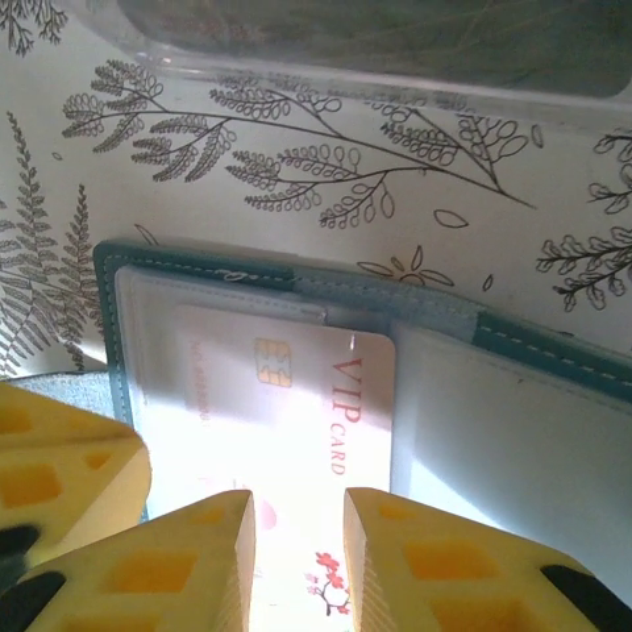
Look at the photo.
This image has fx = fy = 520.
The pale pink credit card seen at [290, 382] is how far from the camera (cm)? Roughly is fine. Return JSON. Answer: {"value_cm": 12}
